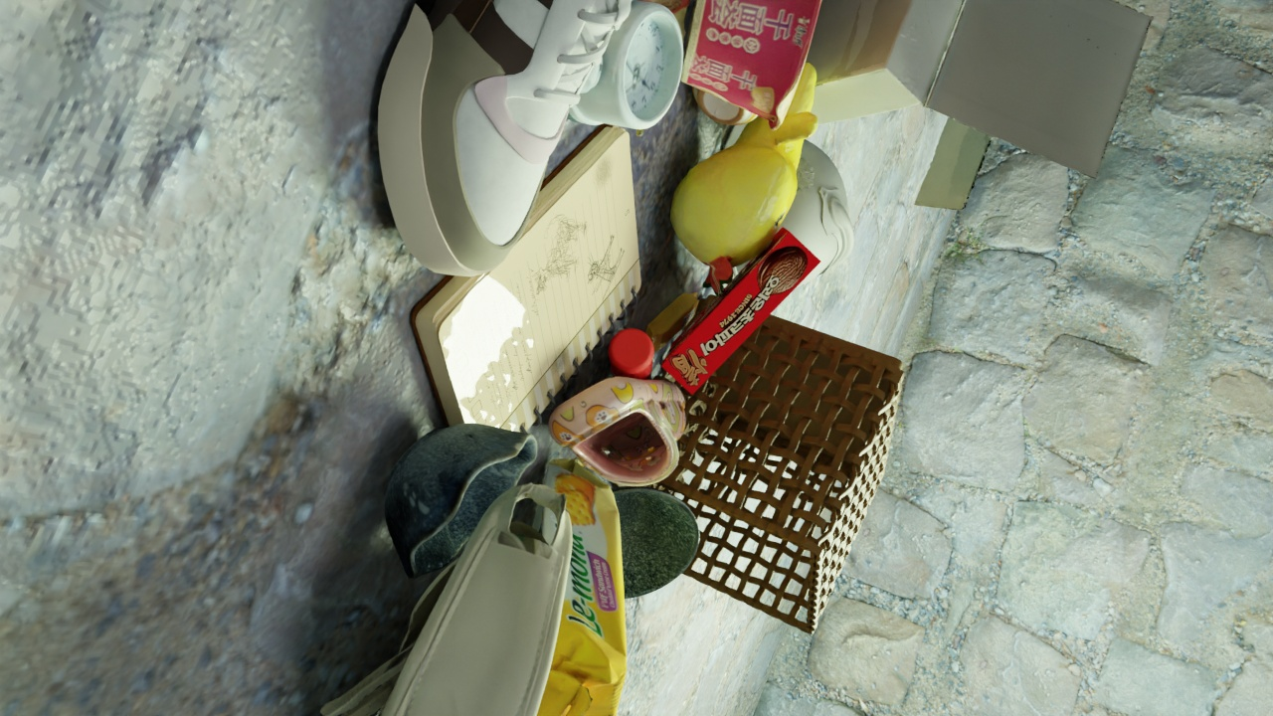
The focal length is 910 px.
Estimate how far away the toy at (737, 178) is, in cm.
79.0
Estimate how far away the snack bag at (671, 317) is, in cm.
87.0
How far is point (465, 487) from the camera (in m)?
0.530
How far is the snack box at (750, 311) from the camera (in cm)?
81.2
